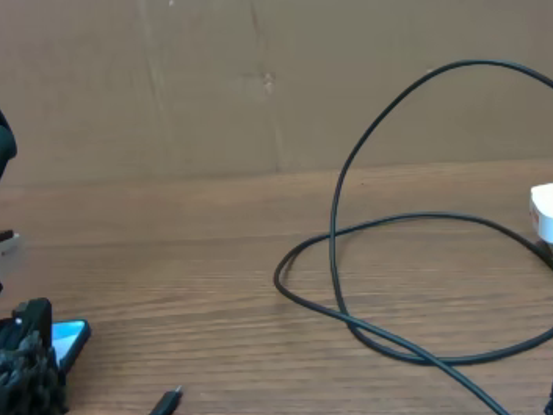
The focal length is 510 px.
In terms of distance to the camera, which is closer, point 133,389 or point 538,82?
point 133,389

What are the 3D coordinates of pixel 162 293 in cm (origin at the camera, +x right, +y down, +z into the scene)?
(-9.9, 7.5, 46.0)

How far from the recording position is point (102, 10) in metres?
0.619

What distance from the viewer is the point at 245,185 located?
25.03 inches

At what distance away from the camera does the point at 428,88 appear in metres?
0.568

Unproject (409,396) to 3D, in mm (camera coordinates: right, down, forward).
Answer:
(83, 117, 311)

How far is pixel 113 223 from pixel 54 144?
19.3 cm

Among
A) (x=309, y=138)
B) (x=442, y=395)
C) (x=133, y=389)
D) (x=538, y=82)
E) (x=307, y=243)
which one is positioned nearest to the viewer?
(x=442, y=395)

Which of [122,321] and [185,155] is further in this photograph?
[185,155]

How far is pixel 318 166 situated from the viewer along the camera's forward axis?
0.642 metres

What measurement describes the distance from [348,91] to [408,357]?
0.348m

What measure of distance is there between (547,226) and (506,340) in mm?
101

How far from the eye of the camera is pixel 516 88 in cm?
54.5

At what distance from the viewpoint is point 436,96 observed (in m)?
0.570

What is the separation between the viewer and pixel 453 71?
0.553 meters

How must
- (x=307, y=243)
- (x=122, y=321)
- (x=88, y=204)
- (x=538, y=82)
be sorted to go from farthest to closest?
(x=88, y=204), (x=538, y=82), (x=307, y=243), (x=122, y=321)

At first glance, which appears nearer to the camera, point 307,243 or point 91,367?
point 91,367

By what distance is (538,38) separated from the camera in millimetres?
517

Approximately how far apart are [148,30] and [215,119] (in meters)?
0.131

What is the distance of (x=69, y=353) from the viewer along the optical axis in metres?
0.396

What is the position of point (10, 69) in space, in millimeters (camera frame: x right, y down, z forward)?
(-344, -180, 683)

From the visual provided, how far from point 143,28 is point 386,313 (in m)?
0.448

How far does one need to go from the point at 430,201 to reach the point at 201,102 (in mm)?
306
